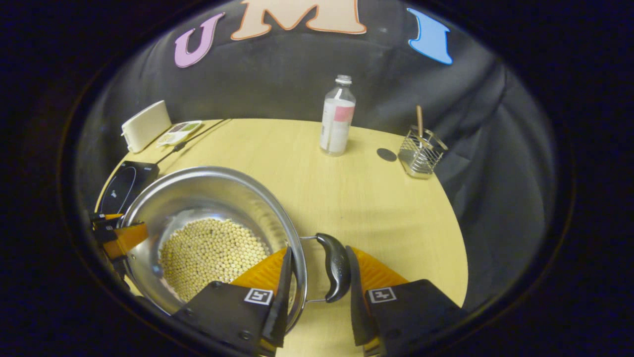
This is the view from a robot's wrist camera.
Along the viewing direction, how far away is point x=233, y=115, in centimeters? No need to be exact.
Around 47 cm.
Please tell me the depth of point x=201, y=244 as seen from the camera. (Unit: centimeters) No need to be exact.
The depth is 17 cm.
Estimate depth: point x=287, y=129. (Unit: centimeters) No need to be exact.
Its depth is about 43 cm.
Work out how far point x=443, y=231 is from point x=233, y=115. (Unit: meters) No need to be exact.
My estimate is 0.72 m.
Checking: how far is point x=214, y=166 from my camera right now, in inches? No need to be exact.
7 in.
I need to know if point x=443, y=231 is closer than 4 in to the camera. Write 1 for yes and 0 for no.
0
